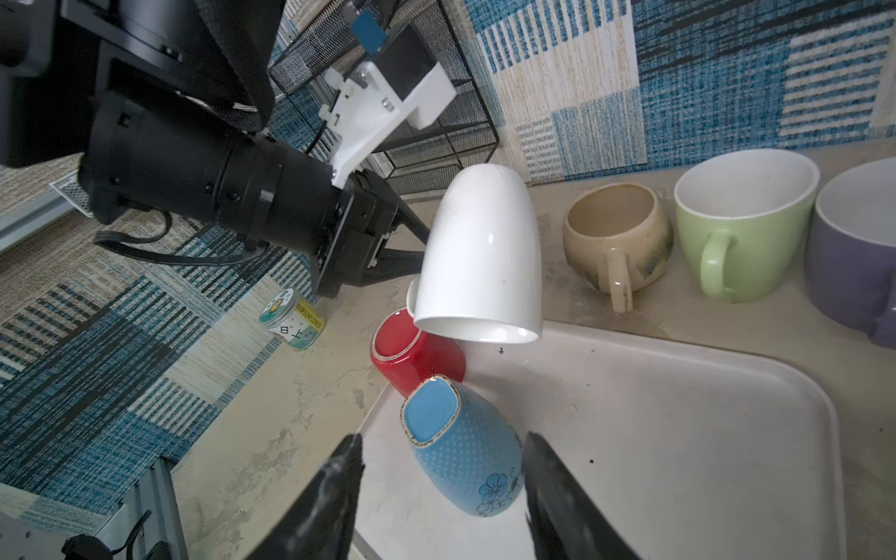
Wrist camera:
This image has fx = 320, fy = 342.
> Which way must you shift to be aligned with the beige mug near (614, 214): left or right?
right
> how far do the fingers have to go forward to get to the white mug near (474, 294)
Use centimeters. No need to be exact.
9 centimeters
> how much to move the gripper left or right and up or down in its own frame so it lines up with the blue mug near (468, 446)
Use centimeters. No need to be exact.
right: 2 centimeters; down: 12 centimeters
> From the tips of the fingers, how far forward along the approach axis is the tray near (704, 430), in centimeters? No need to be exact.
10 centimeters
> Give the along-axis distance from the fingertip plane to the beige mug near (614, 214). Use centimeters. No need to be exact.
29 centimeters
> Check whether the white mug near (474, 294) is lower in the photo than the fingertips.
no
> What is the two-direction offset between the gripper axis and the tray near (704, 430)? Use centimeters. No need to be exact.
right: 20 centimeters; down: 11 centimeters
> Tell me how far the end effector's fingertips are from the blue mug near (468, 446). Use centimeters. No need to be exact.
16 centimeters
